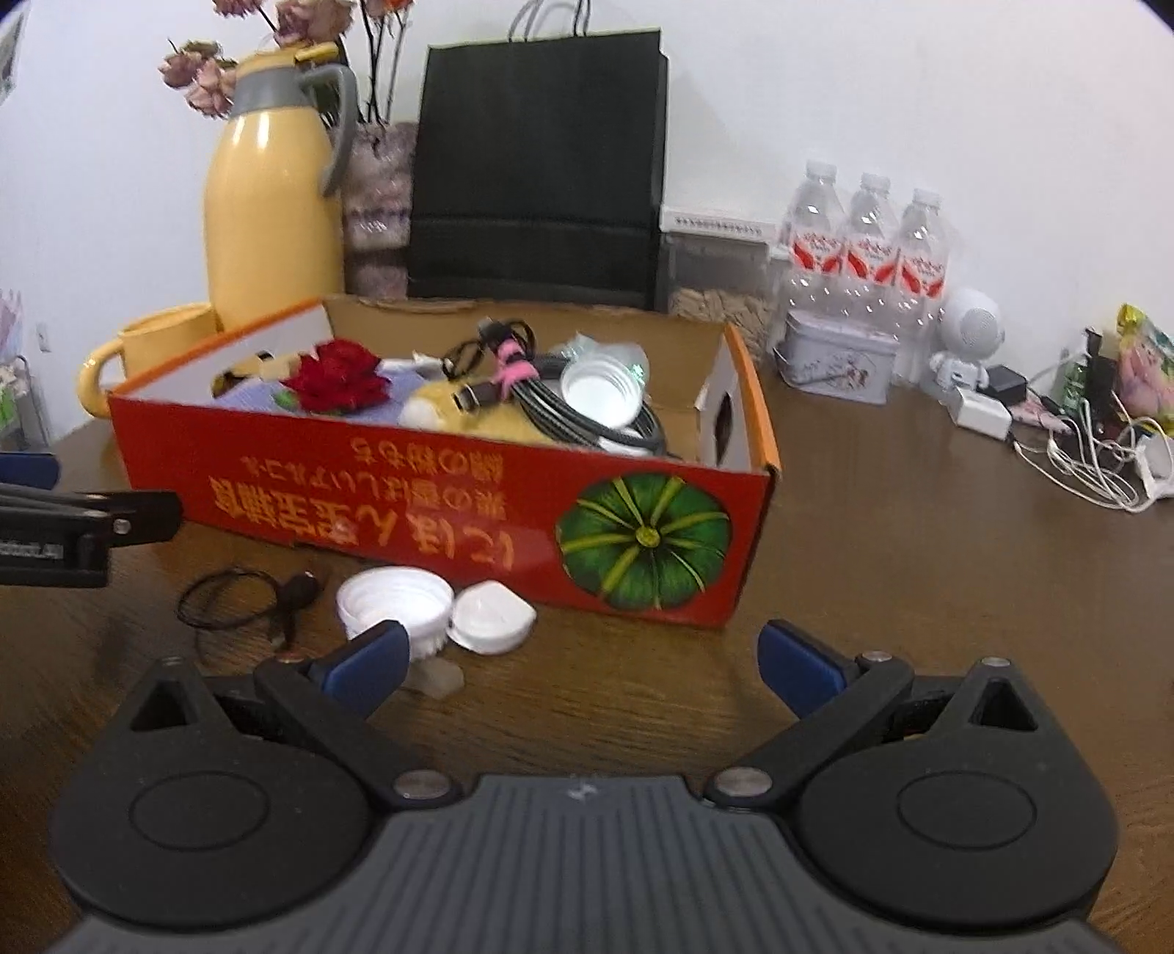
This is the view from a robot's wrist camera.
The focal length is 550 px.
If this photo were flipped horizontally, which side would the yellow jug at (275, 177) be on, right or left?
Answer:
Right
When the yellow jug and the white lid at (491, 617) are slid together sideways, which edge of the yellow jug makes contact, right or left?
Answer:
Right
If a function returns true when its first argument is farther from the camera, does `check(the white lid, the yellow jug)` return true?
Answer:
No
